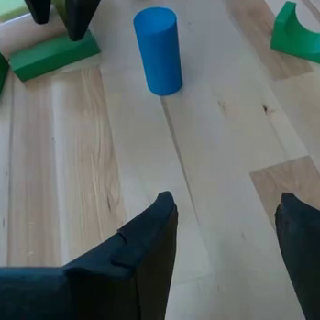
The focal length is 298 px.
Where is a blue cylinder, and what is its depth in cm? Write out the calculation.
Location: (157, 48)
Edge pixels: (141, 54), (178, 47)
Span in pixels = sqrt((178 - 141)^2 + (54 - 47)^2) = 38 px
Actual span ≈ 2.8 cm
Distance = focal length * actual span / span in pixels = 298 * 2.8 / 38 = 22.0 cm
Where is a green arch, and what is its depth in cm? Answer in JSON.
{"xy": [312, 34], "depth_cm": 26.2}
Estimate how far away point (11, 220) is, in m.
0.20
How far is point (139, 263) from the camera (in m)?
0.06
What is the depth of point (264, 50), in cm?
26.8
